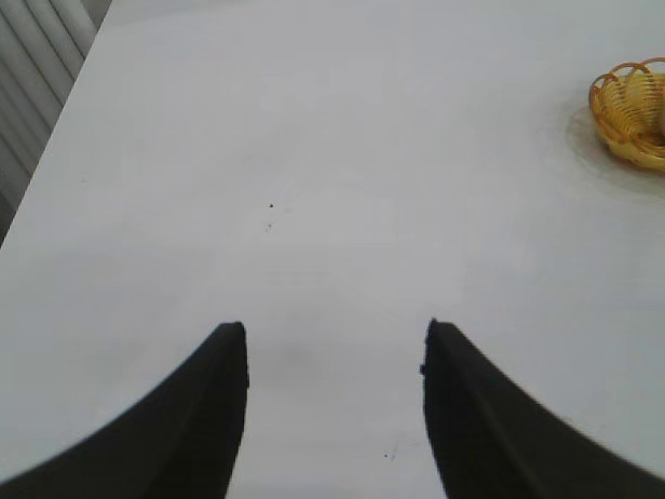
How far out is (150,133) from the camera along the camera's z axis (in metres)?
0.49

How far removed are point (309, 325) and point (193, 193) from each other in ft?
0.51

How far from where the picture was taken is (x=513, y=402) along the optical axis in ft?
0.29

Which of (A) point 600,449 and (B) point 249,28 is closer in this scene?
(A) point 600,449

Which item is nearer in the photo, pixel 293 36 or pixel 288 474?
pixel 288 474

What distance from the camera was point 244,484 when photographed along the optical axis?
1.050 ft

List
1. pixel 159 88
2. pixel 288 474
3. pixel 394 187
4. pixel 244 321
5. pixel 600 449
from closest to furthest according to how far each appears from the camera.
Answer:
pixel 600 449 < pixel 288 474 < pixel 244 321 < pixel 394 187 < pixel 159 88

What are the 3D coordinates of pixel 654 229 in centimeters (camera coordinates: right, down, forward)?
(22.9, -1.4, 39.8)

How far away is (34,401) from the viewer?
35.8 centimetres

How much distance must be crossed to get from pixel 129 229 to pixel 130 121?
0.409ft

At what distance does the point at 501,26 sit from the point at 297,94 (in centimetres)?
21.7

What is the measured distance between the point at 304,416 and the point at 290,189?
181mm

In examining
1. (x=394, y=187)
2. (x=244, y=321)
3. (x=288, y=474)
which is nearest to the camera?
(x=288, y=474)

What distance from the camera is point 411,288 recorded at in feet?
1.25

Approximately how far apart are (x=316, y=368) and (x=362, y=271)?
77 mm

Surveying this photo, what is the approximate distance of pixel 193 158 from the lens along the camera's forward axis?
18.52 inches

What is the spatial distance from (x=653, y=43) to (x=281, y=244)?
15.78 inches

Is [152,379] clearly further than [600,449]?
Yes

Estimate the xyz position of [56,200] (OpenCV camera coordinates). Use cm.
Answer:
(-22.3, -4.0, 45.4)

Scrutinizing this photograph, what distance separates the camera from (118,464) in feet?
0.23

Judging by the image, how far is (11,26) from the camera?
558mm

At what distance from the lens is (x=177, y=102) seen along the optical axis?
20.21 inches

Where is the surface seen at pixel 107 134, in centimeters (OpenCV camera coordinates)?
(-19.9, -10.2, 49.4)
